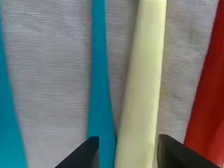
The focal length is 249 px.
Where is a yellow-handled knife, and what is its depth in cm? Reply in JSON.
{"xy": [141, 109], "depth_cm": 11.3}
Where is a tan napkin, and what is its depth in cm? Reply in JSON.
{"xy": [48, 55], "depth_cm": 10.7}
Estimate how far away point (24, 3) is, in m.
0.096
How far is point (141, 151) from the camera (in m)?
0.120
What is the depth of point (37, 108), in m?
0.120
